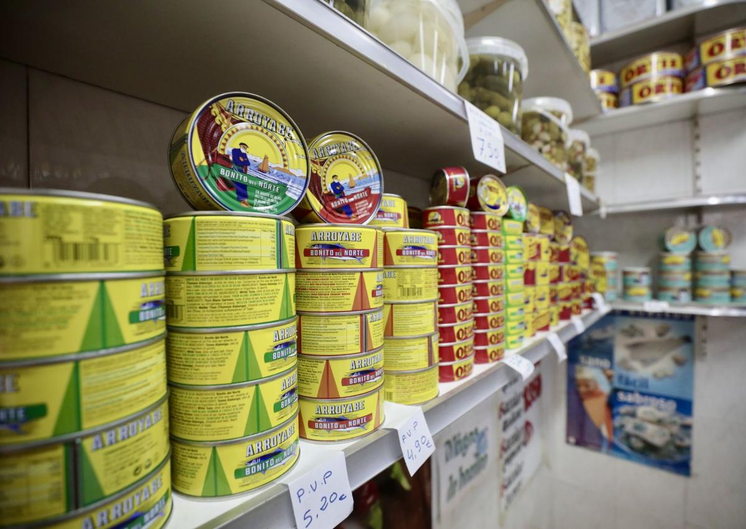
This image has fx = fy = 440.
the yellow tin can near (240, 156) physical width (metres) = 0.13
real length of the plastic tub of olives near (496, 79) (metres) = 0.18
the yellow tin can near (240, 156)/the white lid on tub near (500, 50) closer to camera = yellow tin can
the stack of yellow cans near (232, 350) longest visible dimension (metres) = 0.24
